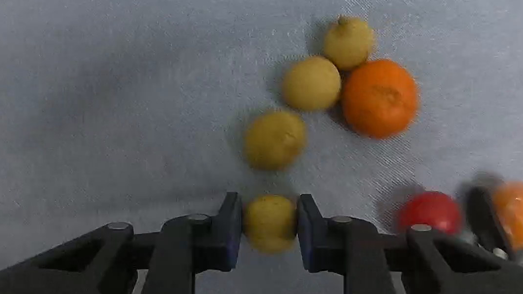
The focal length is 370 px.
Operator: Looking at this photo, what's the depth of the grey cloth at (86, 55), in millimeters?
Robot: approximately 165 mm
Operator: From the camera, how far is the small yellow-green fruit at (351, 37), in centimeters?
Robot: approximately 16.4 cm
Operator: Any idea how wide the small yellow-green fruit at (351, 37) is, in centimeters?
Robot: approximately 2.3 cm
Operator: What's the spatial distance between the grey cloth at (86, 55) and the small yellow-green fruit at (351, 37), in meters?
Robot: approximately 0.129 m
